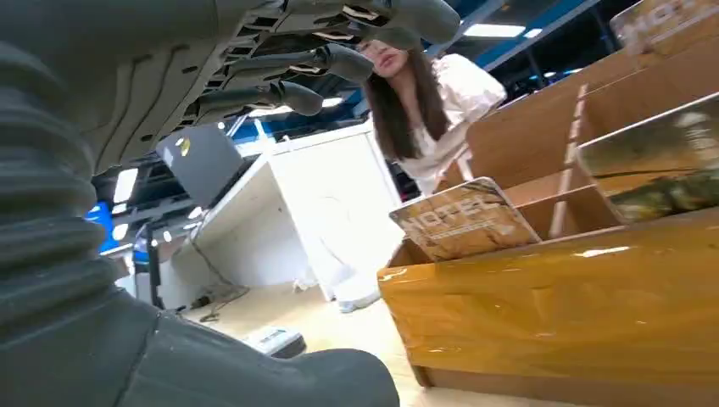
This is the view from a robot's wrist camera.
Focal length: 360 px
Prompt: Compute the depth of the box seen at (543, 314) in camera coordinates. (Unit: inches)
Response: Depth: 5.7 inches.

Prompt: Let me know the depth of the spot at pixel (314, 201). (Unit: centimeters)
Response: 54.1 centimeters from the camera.

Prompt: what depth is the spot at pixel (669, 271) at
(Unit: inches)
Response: 4.5 inches, roughly.

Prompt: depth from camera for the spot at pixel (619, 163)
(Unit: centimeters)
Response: 10.8 centimeters or so.

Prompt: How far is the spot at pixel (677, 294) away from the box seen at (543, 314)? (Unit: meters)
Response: It's about 0.045 meters.

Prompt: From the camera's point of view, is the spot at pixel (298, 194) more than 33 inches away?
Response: No

